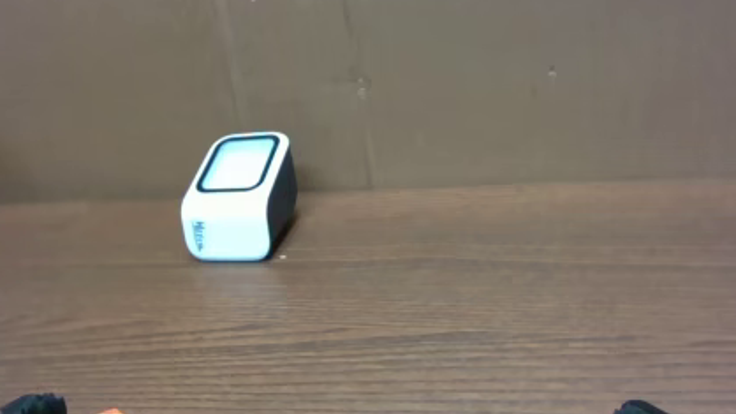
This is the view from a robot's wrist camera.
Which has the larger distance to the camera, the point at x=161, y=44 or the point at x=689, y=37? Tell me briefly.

The point at x=161, y=44 lies farther out.

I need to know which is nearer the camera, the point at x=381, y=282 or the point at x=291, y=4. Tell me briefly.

The point at x=381, y=282.

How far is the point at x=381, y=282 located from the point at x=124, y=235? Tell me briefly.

Looks like 32.7 centimetres.

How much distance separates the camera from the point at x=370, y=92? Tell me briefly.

Roughly 61.0 centimetres from the viewpoint.

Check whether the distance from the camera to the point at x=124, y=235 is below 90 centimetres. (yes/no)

yes

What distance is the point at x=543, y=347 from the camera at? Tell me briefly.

The point at x=543, y=347 sits about 37.9 centimetres away.

